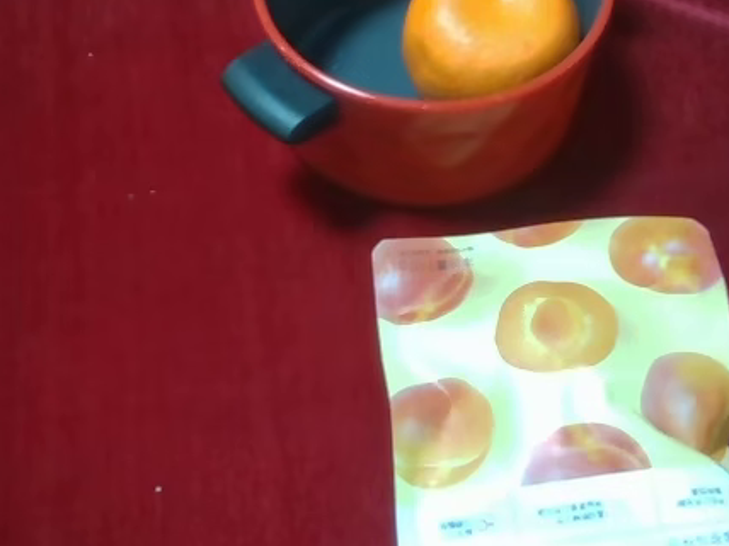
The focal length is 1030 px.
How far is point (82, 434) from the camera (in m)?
0.395
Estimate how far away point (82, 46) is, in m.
0.502
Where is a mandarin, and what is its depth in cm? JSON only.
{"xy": [489, 21], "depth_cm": 42.2}
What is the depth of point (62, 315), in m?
0.423
